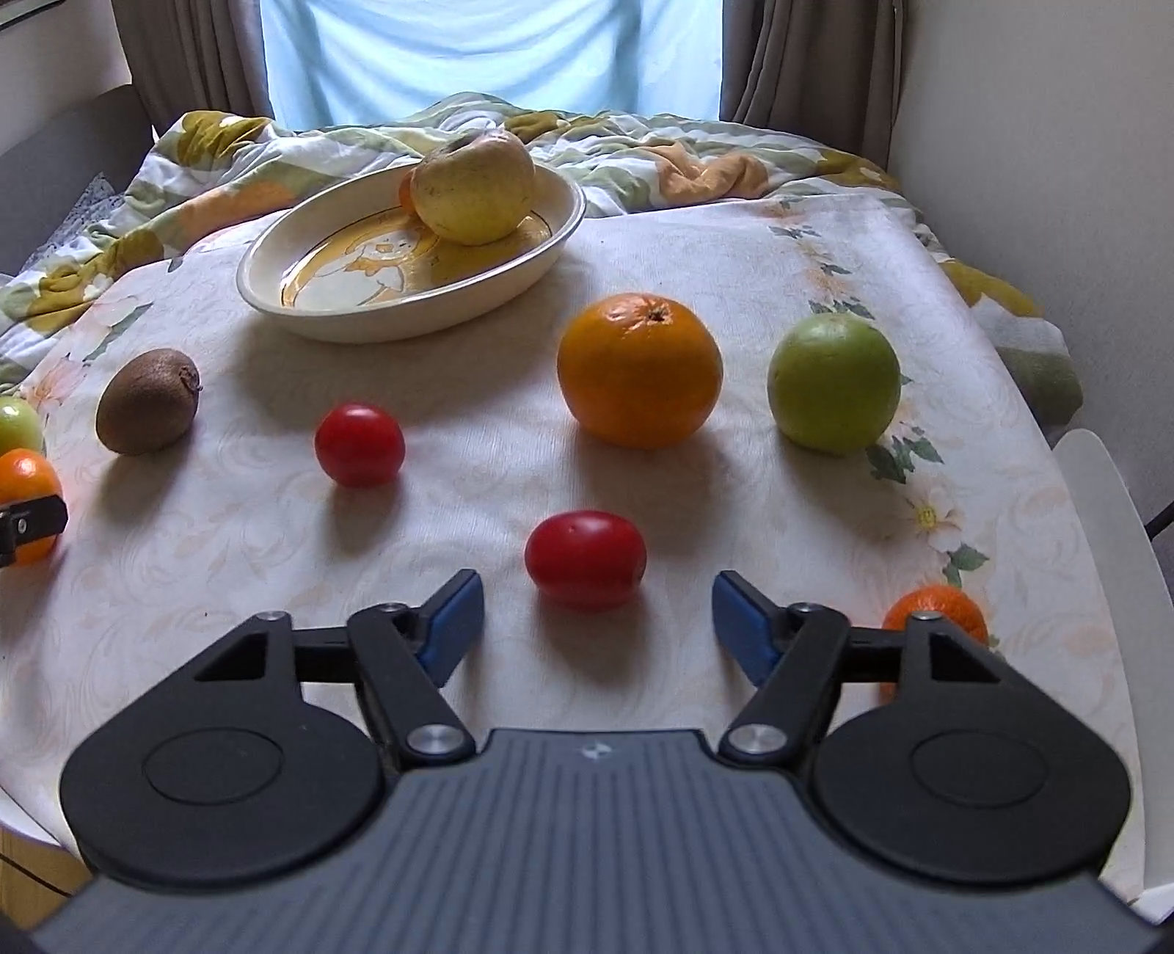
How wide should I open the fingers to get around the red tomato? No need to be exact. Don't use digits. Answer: three centimetres
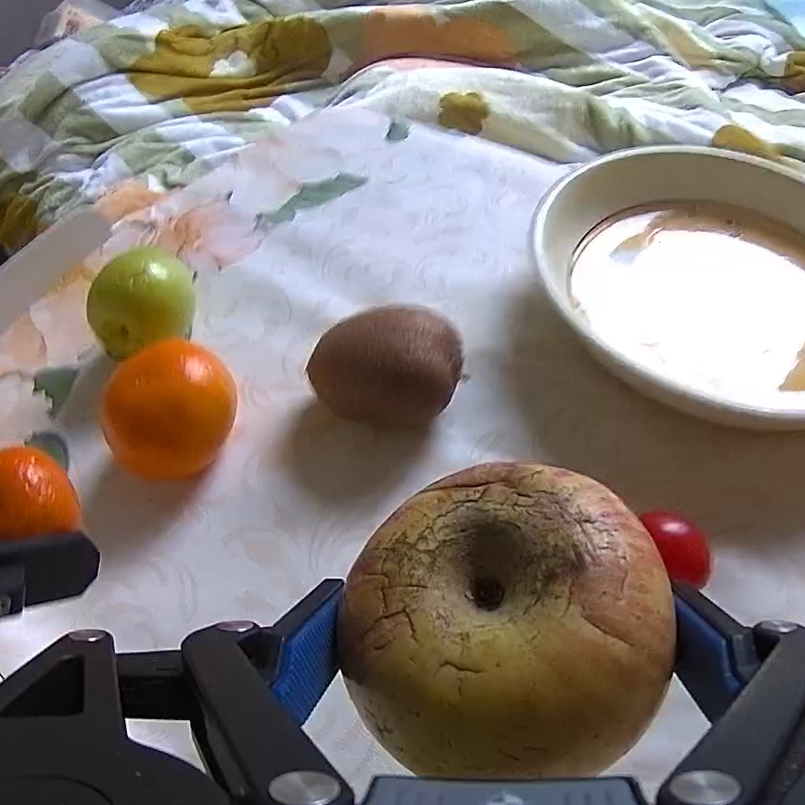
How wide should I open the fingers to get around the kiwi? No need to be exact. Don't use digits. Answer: six centimetres
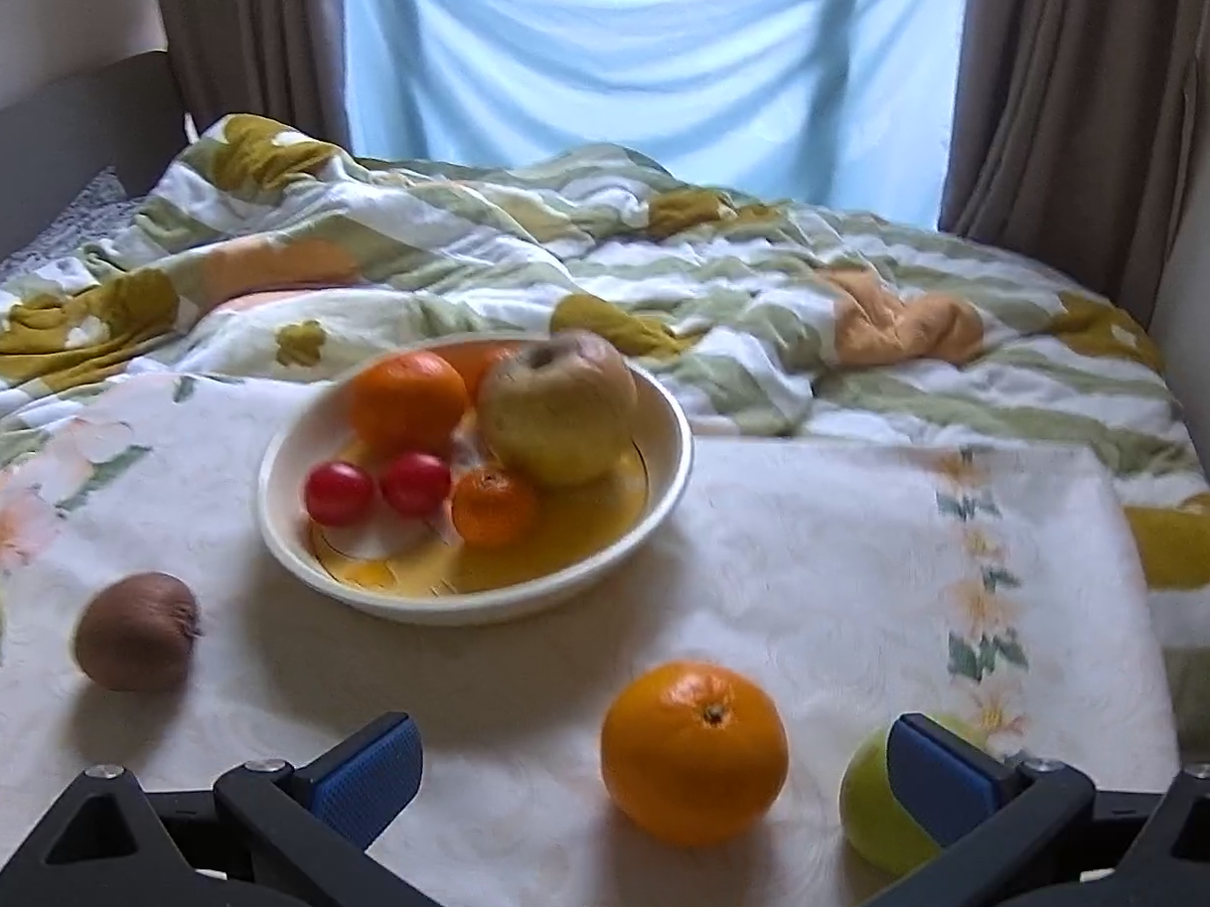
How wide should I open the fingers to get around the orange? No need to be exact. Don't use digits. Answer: six centimetres
